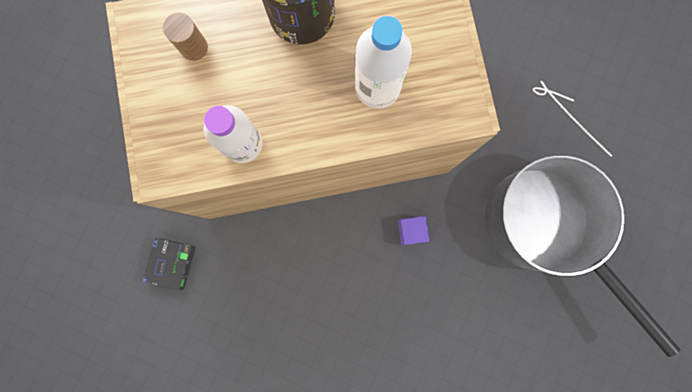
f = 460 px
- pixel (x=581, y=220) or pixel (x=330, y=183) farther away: pixel (x=581, y=220)
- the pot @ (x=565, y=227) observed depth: 873 millimetres
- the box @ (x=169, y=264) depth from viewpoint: 849 millimetres
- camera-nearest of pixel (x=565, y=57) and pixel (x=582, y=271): pixel (x=582, y=271)
